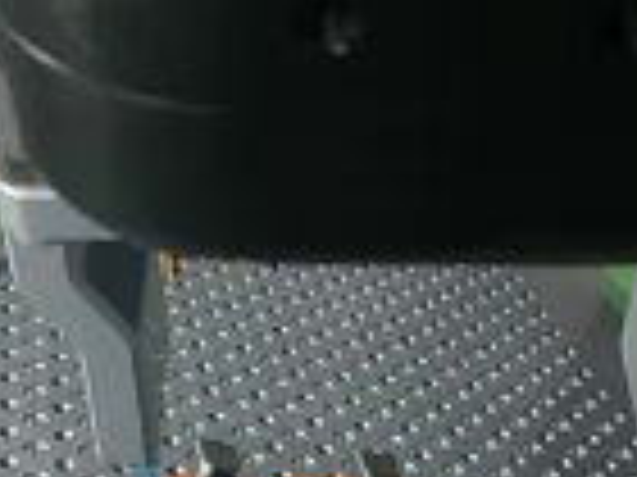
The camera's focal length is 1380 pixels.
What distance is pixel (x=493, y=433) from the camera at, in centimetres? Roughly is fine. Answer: Pixel (x=493, y=433) sits about 57 centimetres away.
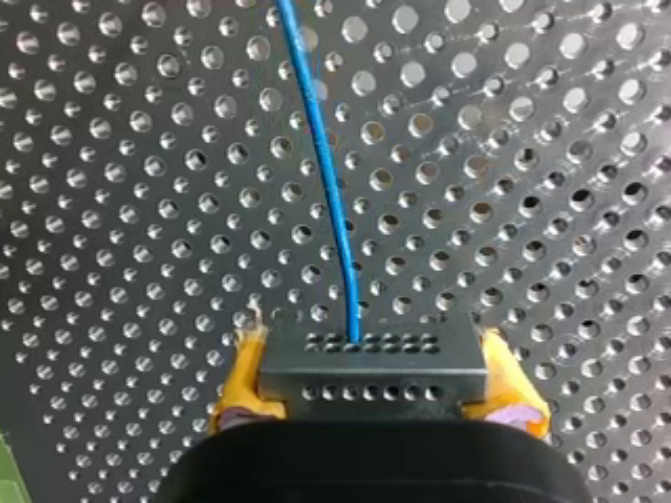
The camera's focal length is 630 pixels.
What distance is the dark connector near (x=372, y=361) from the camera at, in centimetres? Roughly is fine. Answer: The dark connector near (x=372, y=361) sits about 11 centimetres away.
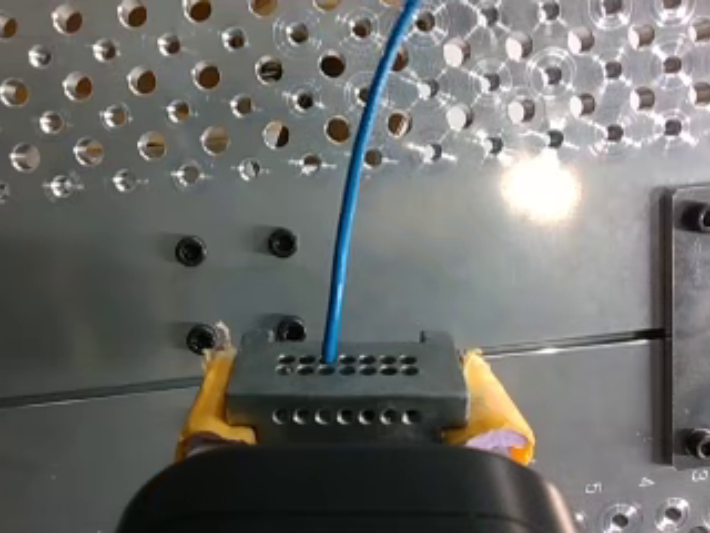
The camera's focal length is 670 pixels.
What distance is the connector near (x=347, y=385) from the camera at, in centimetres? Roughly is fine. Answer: The connector near (x=347, y=385) sits about 11 centimetres away.
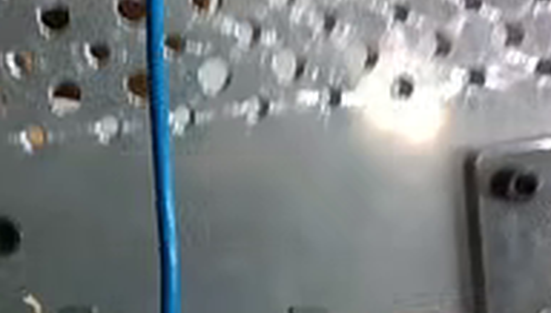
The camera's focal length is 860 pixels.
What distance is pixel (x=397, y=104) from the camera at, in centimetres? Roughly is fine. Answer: Pixel (x=397, y=104) sits about 24 centimetres away.
